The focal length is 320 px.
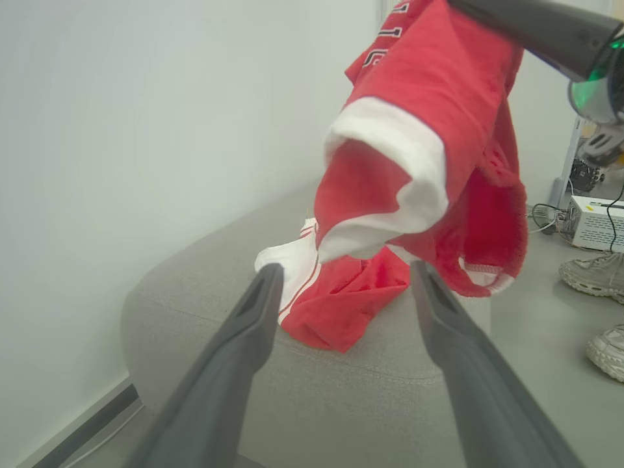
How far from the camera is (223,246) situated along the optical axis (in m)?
0.605

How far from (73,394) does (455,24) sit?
0.821 metres

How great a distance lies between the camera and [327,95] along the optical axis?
1.240 m

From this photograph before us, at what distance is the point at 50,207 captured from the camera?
54.3 cm

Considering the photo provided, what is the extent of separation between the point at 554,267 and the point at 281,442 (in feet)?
3.739

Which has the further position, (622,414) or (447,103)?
(622,414)

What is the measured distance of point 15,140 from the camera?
486 millimetres

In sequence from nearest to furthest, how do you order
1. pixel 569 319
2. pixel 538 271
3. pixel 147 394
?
pixel 147 394
pixel 569 319
pixel 538 271

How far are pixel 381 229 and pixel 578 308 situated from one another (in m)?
1.053

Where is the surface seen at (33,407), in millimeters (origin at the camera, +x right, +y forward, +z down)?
(-483, 567, 301)

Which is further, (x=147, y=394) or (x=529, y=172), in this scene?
(x=529, y=172)

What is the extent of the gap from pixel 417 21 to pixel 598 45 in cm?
8.7

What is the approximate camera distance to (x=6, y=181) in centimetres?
48.6

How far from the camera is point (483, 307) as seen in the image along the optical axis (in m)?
0.443

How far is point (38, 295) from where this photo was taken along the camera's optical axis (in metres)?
0.550

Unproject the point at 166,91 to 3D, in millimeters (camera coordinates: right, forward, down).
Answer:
(-286, 673, -283)

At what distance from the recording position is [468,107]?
0.138 meters
